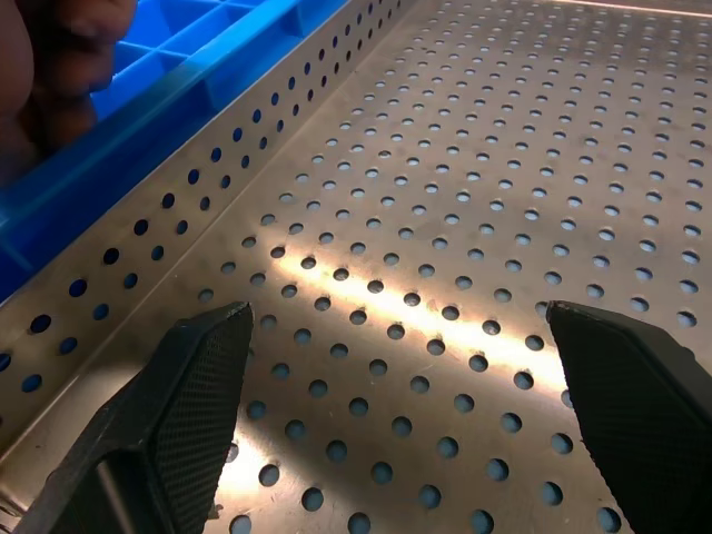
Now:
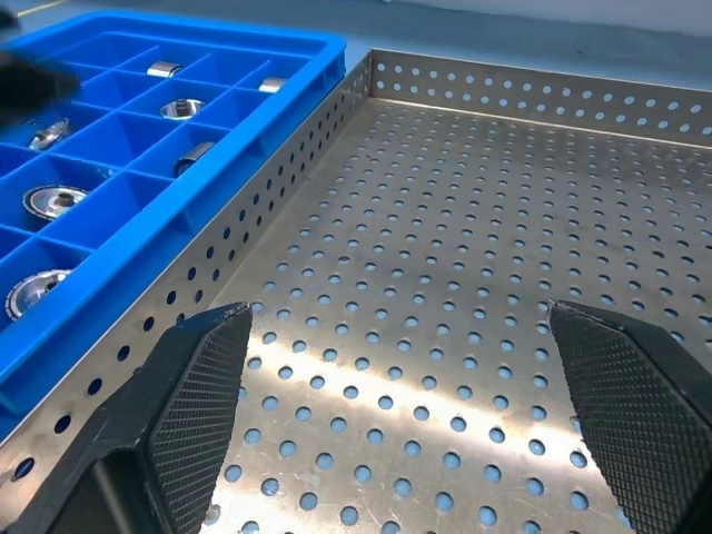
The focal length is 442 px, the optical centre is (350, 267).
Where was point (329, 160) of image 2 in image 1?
[380, 52]
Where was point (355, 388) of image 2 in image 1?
[381, 284]
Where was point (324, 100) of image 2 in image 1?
out of view
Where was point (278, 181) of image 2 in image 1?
[319, 67]
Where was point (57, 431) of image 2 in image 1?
[72, 294]
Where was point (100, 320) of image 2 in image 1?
[112, 187]
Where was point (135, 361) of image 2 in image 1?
[155, 237]
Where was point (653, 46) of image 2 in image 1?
out of view
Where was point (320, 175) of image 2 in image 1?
[369, 67]
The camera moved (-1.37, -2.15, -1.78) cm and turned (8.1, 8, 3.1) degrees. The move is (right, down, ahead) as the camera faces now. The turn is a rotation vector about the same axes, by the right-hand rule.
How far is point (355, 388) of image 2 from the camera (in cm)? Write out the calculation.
Match in image 1: (381, 284)
Lens distortion: small
With the camera's turn undone = (381, 284) rotated by (-8.1, -8, -3.1) degrees = (322, 347)
Parallax in y = 347 − 388 = -41 px
Pixels from centre = 347 − 267 = 80 px
Depth = (focal length × move down − pixels from centre × move ahead) / parallax = (442 × (-2.15) − 80 × (-1.78)) / (-41) = (-950.3 − (-142.4)) / (-41) = -807.9 / (-41) = 19.7 cm
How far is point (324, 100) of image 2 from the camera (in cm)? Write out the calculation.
Match in image 1: out of view, so can't triangulate
Depth by eye ≈ 31.3 cm
